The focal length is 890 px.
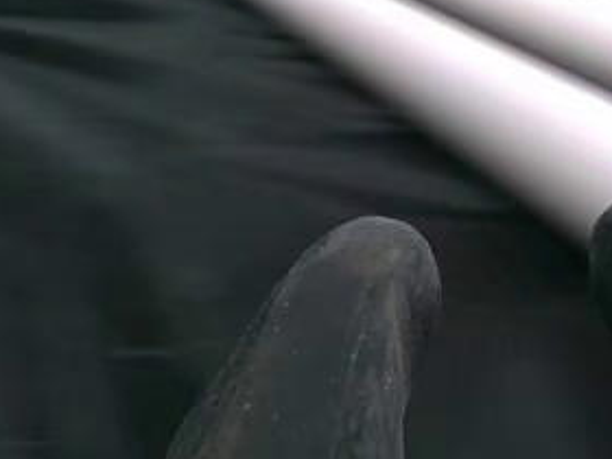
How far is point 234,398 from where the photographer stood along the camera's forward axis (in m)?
0.067

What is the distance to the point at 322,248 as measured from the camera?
0.085m

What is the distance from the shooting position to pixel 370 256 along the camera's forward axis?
82 millimetres

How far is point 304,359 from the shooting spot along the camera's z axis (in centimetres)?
6.8

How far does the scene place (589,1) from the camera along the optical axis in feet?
0.914

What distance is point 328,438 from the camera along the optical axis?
2.41 inches

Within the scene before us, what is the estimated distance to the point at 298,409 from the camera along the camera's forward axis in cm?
6.4

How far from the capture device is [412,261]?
0.086m

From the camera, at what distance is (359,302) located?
7.4 cm
